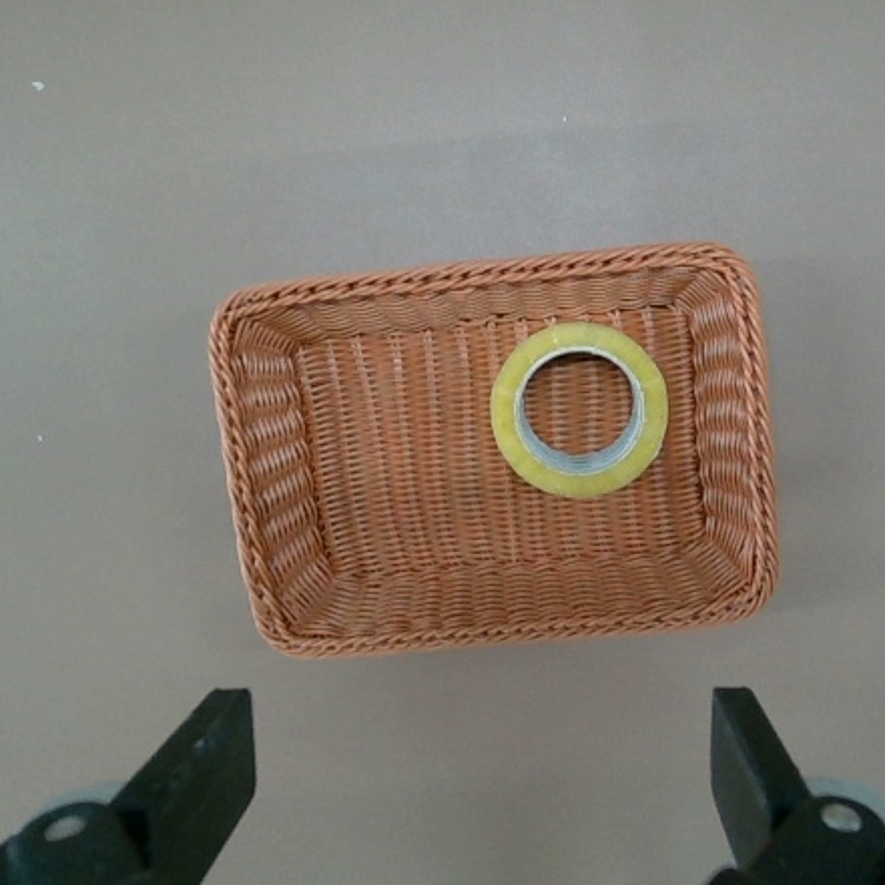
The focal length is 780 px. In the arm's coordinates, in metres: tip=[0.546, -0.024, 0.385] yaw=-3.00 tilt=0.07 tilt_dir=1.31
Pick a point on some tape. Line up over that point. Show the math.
Tape: pixel (504, 418)
Going straight down, the gripper lands at: (534, 417)
Gap right in the image ≈ -0.018 m
Gap up in the image ≈ 0.009 m
Image right, in the arm's axes = (cos(yaw), sin(yaw)) = (cos(-3.00), sin(-3.00)) = (-0.990, -0.141)
Image up, in the arm's axes = (-sin(yaw), cos(yaw)) = (0.141, -0.990)
Move = gap right * image right + gap up * image up = -0.018 * (-0.990, -0.141) + 0.009 * (0.141, -0.990) = (0.019, -0.006) m
Goal = tip + move = (0.546, -0.024) + (0.019, -0.006) = (0.565, -0.030) m
Length of the move = sqrt(0.019^2 + (-0.006)^2) = 0.01992 m
Lined up before the move (within 0.02 m)? 0.01992 < 0.02, so yes
